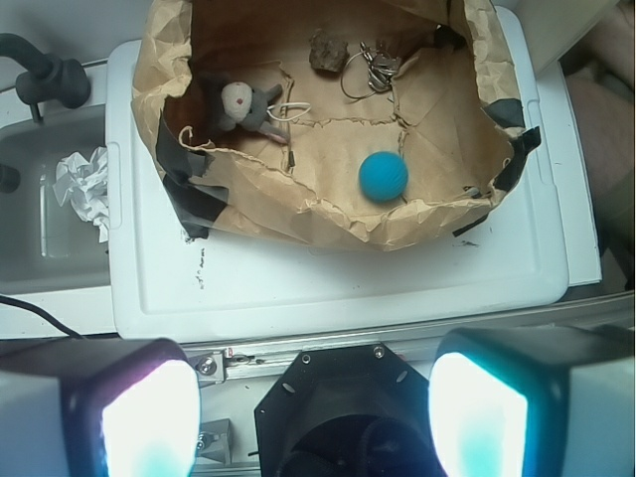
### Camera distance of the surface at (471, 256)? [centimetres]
29.0 cm

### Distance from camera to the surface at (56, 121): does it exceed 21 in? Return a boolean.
false

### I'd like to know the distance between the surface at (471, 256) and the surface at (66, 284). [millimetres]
387 mm

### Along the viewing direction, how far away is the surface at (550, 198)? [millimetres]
292 mm

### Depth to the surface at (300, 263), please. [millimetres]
295 mm

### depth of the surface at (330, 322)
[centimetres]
28.9 cm

